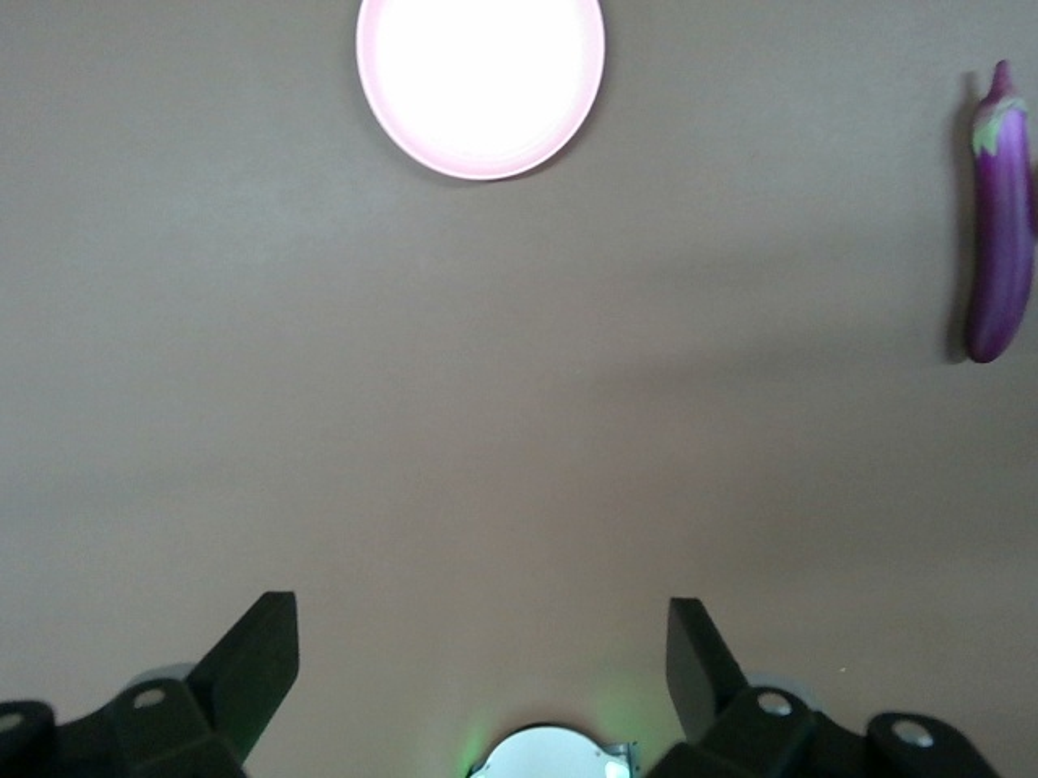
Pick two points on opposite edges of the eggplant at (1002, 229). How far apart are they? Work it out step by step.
Physical span ≈ 24.2 cm
Opposite edges: (999, 354), (1007, 64)
Span in pixels = √((1007 - 999)² + (354 - 64)²) = 290 px
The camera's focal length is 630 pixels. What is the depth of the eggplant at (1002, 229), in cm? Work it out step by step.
Depth = focal length × physical span / span in pixels = 630 × 24.2 / 290 = 52.6 cm
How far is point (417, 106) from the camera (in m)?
0.527
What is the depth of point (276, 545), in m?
0.645
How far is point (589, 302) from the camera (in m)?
0.580
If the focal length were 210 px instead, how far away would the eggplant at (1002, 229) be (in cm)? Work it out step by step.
Depth = focal length × physical span / span in pixels = 210 × 24.2 / 290 = 17.5 cm
